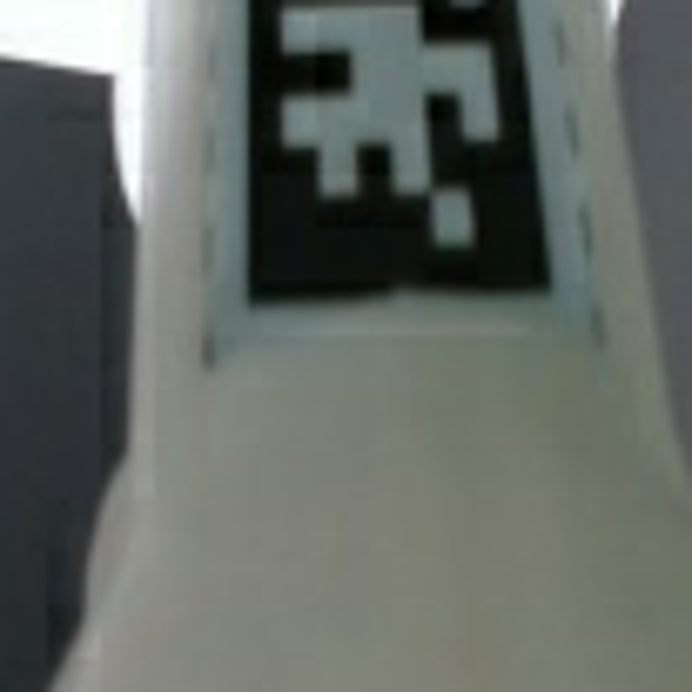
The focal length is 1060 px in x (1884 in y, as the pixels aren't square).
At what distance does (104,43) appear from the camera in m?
0.19

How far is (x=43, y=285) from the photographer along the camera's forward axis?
25.5cm

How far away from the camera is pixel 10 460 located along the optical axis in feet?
0.92

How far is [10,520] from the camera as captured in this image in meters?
0.29

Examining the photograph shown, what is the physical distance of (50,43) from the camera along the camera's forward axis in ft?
0.61

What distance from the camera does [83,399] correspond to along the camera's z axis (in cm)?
27.2

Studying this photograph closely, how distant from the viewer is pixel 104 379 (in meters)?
0.27

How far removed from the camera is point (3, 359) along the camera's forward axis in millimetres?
265

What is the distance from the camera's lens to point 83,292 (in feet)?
0.84
